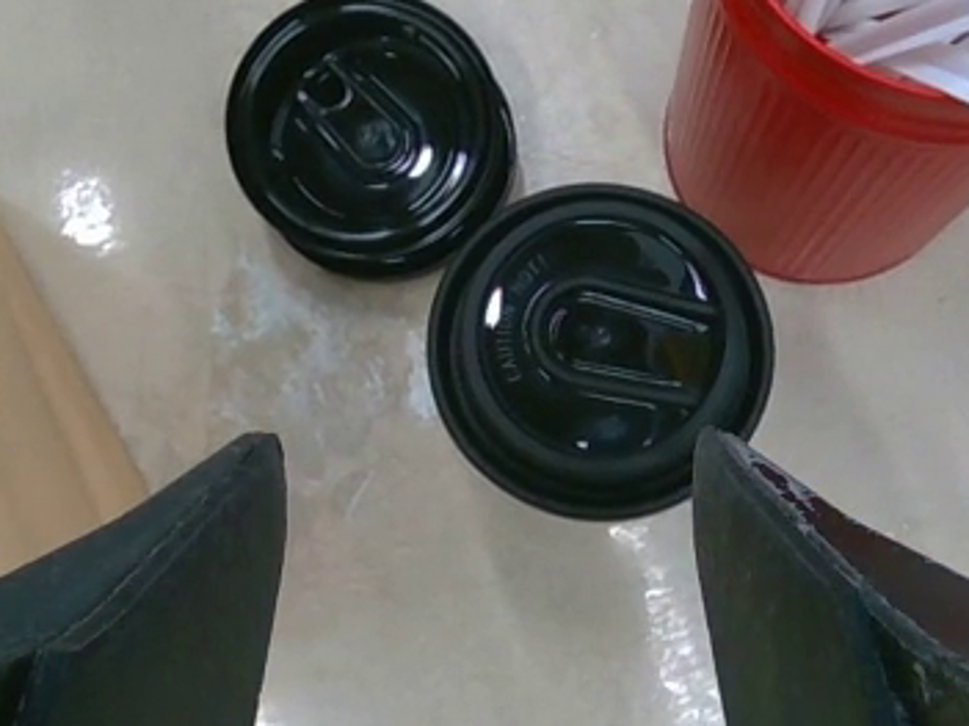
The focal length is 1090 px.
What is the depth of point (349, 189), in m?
0.362
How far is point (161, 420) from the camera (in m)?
0.380
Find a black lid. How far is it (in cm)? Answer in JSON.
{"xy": [600, 321], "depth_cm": 27.2}
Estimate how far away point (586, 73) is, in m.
0.397
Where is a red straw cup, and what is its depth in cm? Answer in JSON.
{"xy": [835, 164], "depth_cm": 27.4}
